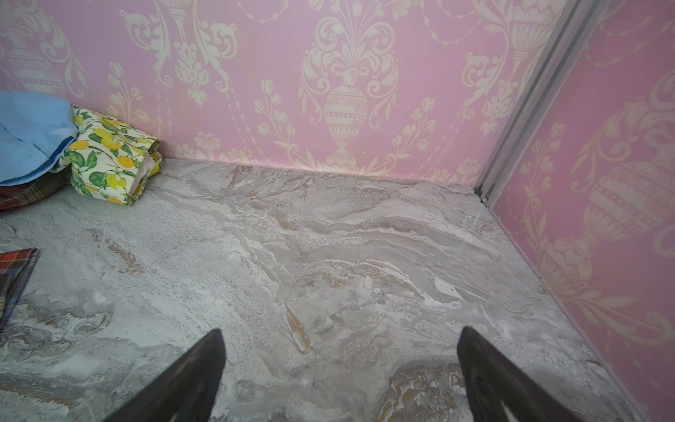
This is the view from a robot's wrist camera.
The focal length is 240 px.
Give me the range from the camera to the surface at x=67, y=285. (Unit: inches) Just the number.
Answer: 10.1
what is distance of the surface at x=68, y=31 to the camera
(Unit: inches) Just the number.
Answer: 15.2
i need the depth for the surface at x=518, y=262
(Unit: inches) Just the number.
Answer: 13.6
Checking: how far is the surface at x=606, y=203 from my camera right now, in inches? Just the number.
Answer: 12.2
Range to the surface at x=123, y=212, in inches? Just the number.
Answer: 13.6
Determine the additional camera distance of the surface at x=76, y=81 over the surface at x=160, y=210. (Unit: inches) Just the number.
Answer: 2.7
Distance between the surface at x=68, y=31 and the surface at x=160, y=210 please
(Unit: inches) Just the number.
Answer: 12.7
